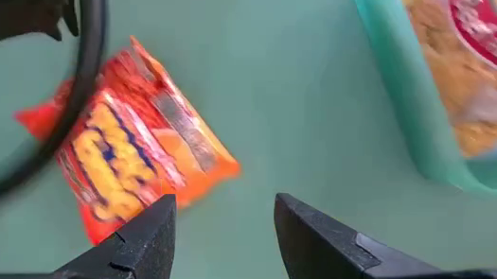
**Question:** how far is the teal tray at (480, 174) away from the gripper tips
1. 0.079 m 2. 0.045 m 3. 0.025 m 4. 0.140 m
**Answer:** 4.

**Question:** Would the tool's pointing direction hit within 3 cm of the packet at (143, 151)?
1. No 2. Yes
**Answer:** 1.

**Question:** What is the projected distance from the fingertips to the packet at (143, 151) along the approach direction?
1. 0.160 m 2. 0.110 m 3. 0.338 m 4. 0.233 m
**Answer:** 2.

